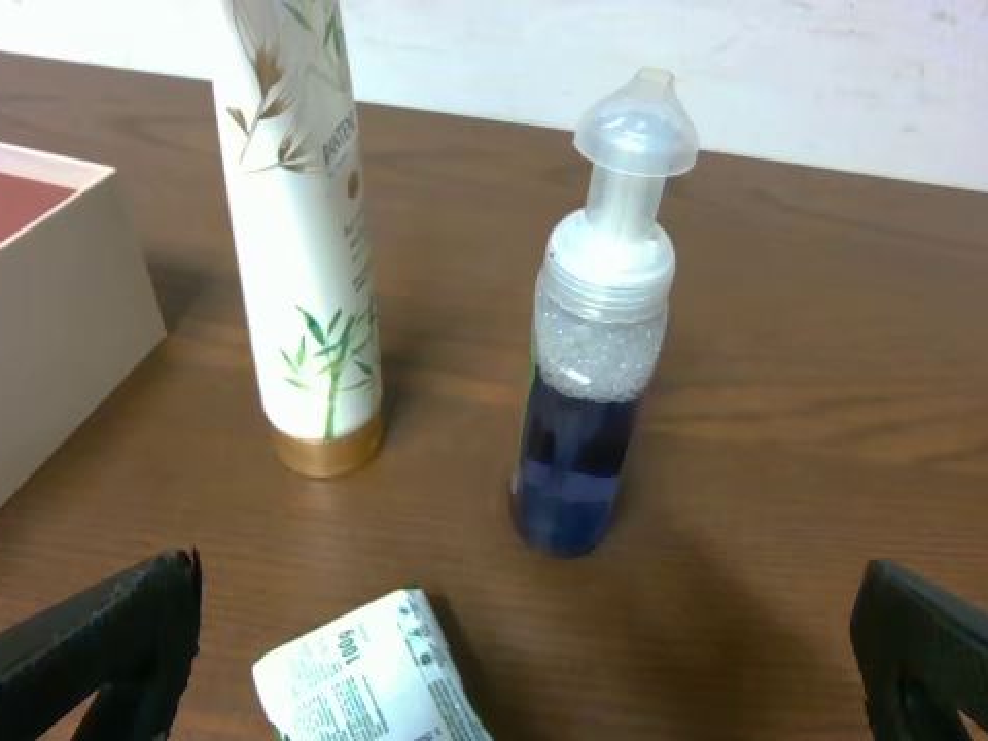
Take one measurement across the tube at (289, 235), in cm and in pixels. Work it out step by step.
Physical size ~ 4.2 cm
Opposite edges: (235, 244), (365, 224)
Size in the image = sqrt((365 - 235)**2 + (244 - 224)**2) = 132 px
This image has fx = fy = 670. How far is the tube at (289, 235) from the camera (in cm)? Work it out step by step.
Depth = focal length * physical size / size in the image = 670 * 4.2 / 132 = 21.3 cm
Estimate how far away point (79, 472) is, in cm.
27.5
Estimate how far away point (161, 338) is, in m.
0.338
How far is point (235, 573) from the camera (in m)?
0.251
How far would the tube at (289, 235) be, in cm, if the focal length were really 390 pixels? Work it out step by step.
Depth = focal length * physical size / size in the image = 390 * 4.2 / 132 = 12.4 cm
